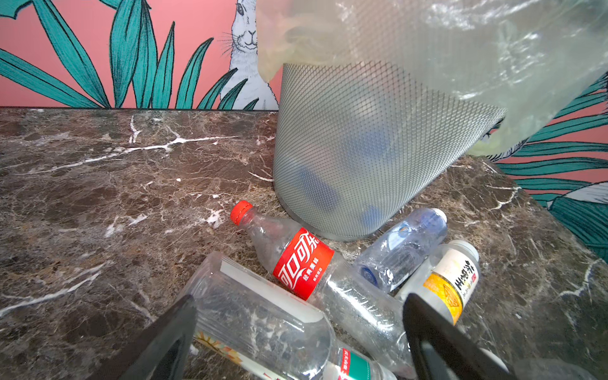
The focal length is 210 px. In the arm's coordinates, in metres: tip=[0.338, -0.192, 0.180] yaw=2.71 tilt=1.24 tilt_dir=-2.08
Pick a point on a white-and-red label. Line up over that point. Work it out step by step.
White-and-red label: pixel (307, 256)
Where the gripper would land: (265, 350)
Gap right in the image ≈ 0.037 m
Gap up in the image ≈ 0.075 m
Image right, in the arm's axes = (cos(yaw), sin(yaw)) = (cos(2.71), sin(2.71)) = (-0.908, 0.418)
Image up, in the arm's axes = (-sin(yaw), cos(yaw)) = (-0.418, -0.908)
Move = gap right × image right + gap up × image up = 0.037 × (-0.908, 0.418) + 0.075 × (-0.418, -0.908) = (-0.065, -0.053) m
New position = tip + move = (0.338, -0.192) + (-0.065, -0.053) = (0.273, -0.245) m
Length of the move = √((-0.065)² + (-0.053)²) = 0.084 m
Lined up before moving (within 0.02 m)? 0.084 ≥ 0.02, so no
